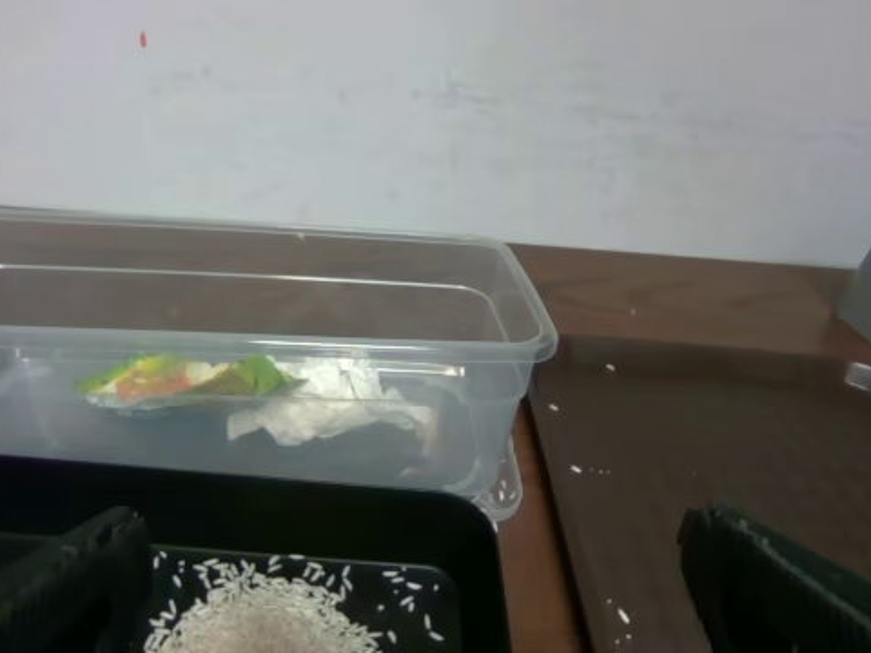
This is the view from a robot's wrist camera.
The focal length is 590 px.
<question>What is the remaining forward travel for the fingers to reach the brown tray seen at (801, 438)? In cm, please.</question>
<answer>About 24.9 cm</answer>
<question>Which side would I find the brown tray on relative to my fingers, left or right?</question>
<answer>Right</answer>
